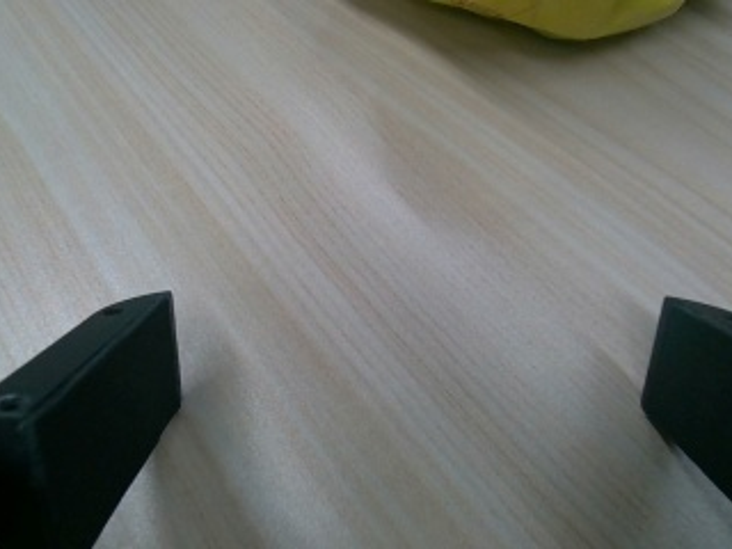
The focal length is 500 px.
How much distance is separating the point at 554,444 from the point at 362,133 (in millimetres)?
86

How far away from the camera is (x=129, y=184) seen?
0.122m

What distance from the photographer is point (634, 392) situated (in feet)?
0.331

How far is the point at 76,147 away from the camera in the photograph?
12.7 cm

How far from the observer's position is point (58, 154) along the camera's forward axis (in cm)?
12.6

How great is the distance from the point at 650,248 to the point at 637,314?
0.060 feet

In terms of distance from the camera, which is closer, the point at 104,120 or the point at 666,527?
the point at 666,527

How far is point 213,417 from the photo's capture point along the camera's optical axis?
0.319 feet

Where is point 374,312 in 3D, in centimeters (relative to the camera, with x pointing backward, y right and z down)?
(-10.8, 0.2, 0.8)

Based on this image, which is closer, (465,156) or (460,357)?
(460,357)

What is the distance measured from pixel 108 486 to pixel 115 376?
0.014 metres

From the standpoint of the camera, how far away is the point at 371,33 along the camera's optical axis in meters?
0.149

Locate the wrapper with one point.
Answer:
[566, 17]

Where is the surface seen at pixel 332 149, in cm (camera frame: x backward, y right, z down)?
(-12.8, -0.9, -3.2)

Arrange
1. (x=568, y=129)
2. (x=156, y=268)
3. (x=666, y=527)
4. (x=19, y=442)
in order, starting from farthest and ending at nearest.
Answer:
(x=568, y=129) > (x=156, y=268) > (x=666, y=527) > (x=19, y=442)

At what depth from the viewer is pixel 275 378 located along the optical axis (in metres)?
0.101

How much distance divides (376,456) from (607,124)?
4.14 inches

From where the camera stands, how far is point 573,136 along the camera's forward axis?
13.1cm
